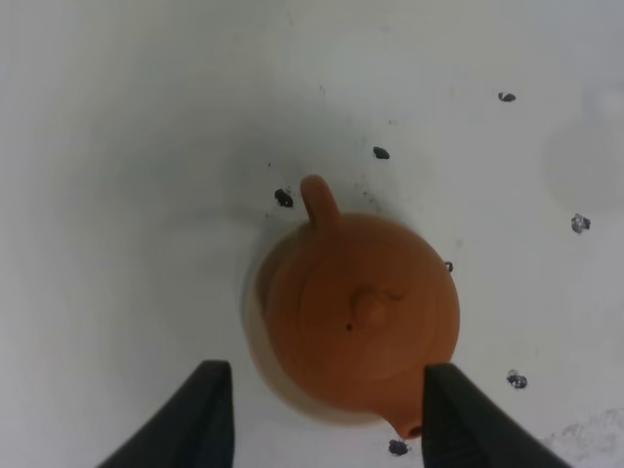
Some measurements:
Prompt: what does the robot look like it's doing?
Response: it looks like it's reaching toward the object below, maybe to pick it up.

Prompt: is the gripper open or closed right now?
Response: it's open, with a wide gap between the fingers.

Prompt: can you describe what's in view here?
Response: a reddish-brown rounded pot with a small knob on top, a short spout and a stubby handle sits on a pale surface, with a light-coloured round edge showing beneath it. small dark specks or marks are scattered around it. two dark gripper fingers poke in at the bottom of the picture.

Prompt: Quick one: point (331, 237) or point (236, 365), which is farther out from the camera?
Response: Point (236, 365).

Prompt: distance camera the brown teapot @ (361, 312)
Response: Approximately 23.9 centimeters.

